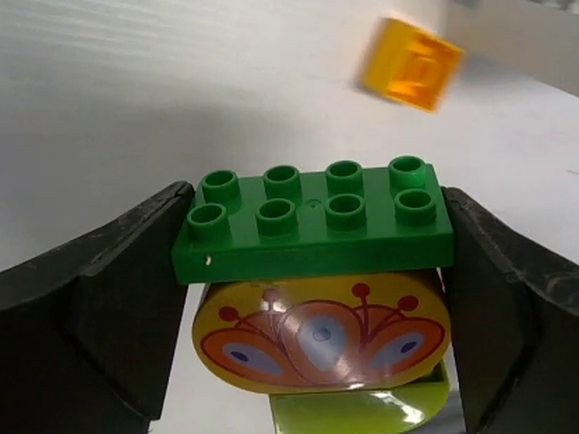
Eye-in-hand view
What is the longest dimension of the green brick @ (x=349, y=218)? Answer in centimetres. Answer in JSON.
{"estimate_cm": 6.1}
